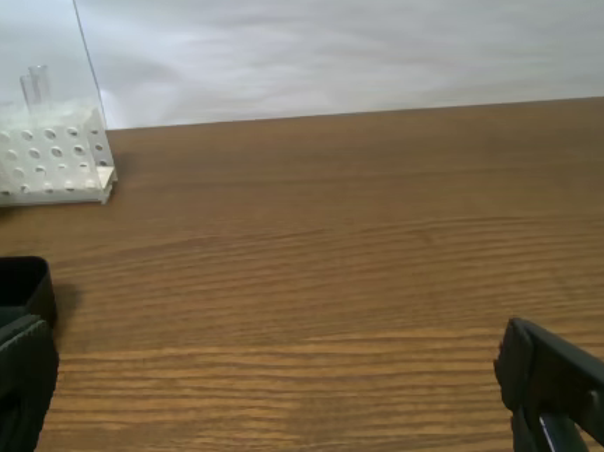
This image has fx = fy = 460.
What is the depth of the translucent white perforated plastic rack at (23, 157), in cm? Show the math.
Actual span: about 9.9 cm
Edges: (7, 107), (13, 205)
Apparent span = sqrt((13 - 7)^2 + (205 - 107)^2) = 98 px
Distance = focal length * actual span / apparent span = 460 * 9.9 / 98 = 46.5 cm
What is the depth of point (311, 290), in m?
0.355
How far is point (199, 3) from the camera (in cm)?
55.0
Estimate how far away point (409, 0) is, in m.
0.560
